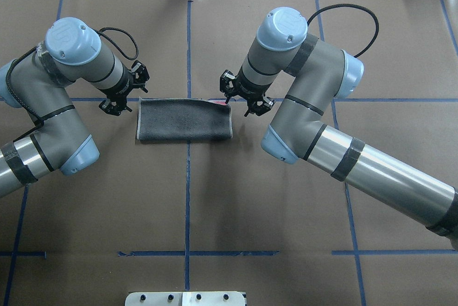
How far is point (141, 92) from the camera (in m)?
0.901
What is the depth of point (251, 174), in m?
0.824
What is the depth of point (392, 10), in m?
1.019
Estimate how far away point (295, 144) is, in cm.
57.3
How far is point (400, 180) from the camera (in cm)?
51.1
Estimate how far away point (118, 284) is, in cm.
73.3
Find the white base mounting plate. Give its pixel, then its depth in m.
(158, 298), 0.706 m
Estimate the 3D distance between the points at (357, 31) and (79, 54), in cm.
84.1
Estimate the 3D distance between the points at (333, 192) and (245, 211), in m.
0.227
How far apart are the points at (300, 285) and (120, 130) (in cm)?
57.8
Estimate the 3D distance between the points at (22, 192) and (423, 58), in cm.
116.2
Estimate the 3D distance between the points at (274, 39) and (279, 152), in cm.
19.5
